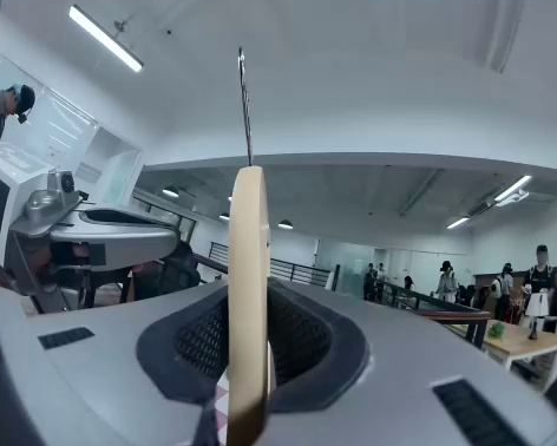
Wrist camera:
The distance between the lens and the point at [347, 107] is 150.0 cm.
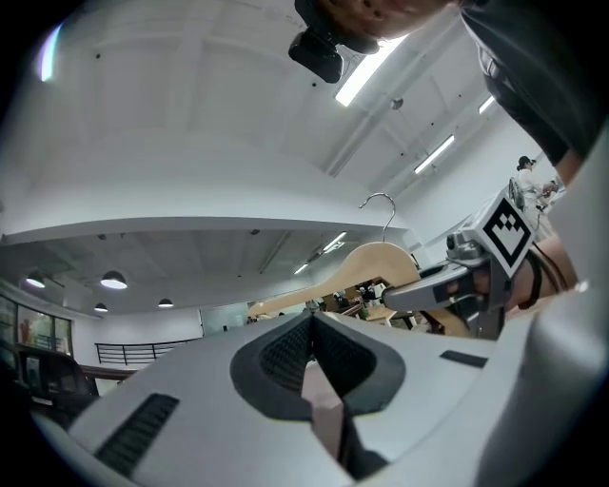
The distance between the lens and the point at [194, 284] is 456.9 cm.
